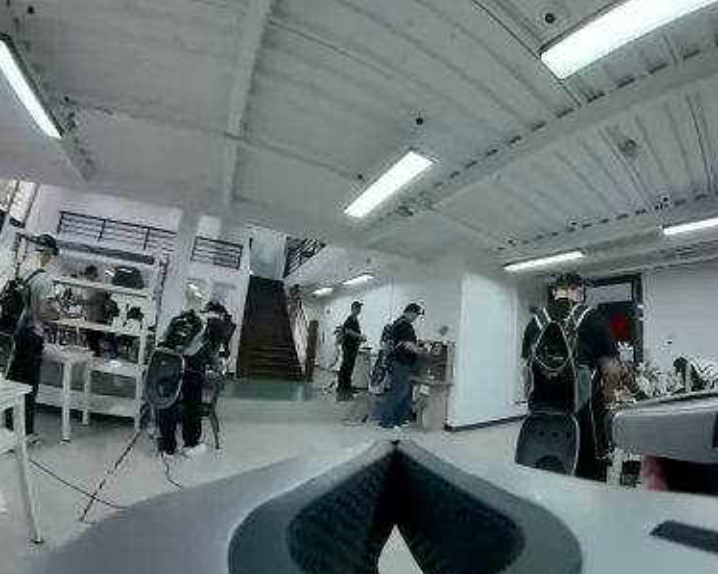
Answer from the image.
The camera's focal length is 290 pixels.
Input: The surface at (540, 118) and the surface at (467, 129): which is further from the camera?
Output: The surface at (467, 129), I'd say.
Input: closest to cam between the surface at (166, 96) and the surface at (421, 411)?
Output: The surface at (166, 96) is the nearer one.
Input: Based on this photo, what's the distance between the surface at (457, 131) and the surface at (173, 448)?
Output: Around 354cm, point to point.
Input: i need the depth for the surface at (173, 448)
Output: 209cm from the camera.
Input: Estimate depth: the surface at (613, 166).
Output: Approximately 193cm.
Input: Give me the depth of the surface at (457, 131).
Output: Close to 207cm.
Input: How far off is the surface at (467, 129) from the surface at (421, 411)?
Output: 347cm or so.
